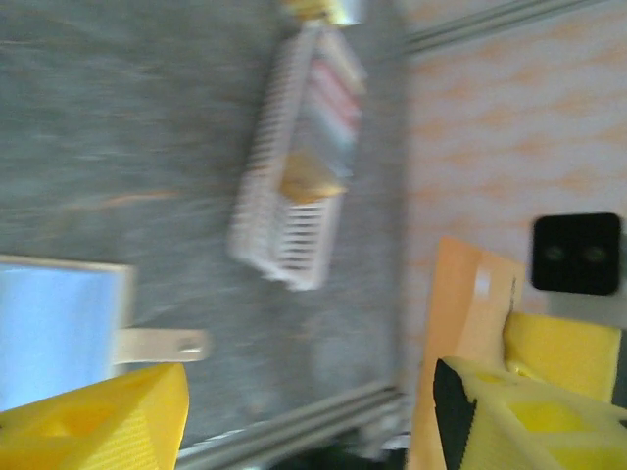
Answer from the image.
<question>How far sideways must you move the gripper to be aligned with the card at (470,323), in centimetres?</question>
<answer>4.6 centimetres to the right</answer>
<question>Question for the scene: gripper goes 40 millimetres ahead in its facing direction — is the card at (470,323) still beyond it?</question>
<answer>no</answer>
